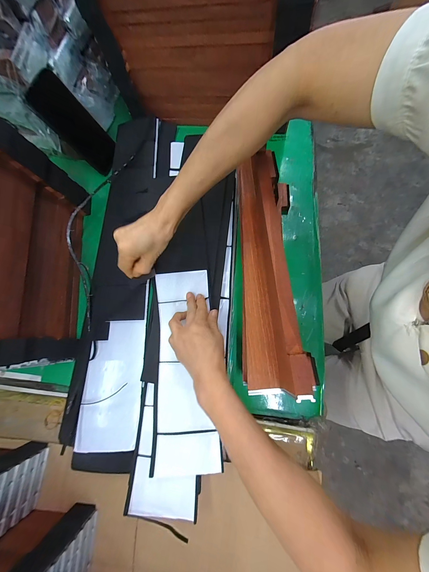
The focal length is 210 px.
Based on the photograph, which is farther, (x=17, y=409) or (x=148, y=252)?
(x=17, y=409)

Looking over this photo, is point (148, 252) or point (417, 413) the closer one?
point (417, 413)

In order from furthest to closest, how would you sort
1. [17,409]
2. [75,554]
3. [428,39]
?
[17,409] → [75,554] → [428,39]

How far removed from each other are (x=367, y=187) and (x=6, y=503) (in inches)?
61.98

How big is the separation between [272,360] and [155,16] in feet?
1.765

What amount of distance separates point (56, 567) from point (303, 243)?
550 millimetres

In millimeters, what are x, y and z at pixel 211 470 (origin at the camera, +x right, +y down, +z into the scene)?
(-4, 252, 291)

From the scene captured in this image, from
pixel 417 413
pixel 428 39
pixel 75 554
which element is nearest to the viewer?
pixel 428 39

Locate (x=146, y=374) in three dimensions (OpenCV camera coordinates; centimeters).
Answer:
(-11.0, 14.3, 34.4)

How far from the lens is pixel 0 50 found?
327 mm

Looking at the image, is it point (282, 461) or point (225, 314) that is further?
point (225, 314)

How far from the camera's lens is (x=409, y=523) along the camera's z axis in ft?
2.546

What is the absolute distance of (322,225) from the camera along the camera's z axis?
1.106 m

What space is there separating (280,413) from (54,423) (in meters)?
0.373

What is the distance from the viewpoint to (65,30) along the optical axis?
1.295 feet

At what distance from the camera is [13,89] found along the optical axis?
365mm

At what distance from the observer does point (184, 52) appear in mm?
366

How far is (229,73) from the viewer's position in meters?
0.386

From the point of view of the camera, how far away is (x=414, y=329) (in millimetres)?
199

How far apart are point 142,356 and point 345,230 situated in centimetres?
116.0

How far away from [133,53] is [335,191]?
3.608 feet

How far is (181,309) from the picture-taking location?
365mm

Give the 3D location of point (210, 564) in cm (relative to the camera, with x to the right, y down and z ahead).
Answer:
(-0.6, 37.0, 28.2)
